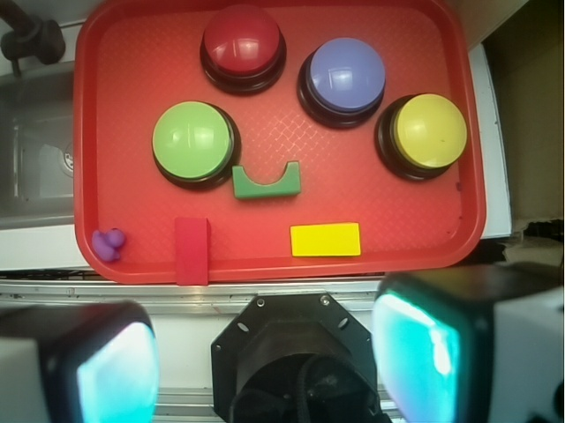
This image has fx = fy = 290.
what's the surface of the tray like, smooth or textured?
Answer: It's textured, with a fine raised crosshatch pattern.
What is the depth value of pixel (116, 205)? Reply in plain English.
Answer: Roughly 11.4 inches.
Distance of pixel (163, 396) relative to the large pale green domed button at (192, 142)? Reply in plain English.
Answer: About 9.6 inches, straight-line.
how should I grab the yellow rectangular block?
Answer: Pinch it across its narrow sides.
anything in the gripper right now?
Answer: No, there's nothing between the fingers.
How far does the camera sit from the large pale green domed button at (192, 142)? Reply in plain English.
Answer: 10.0 inches.
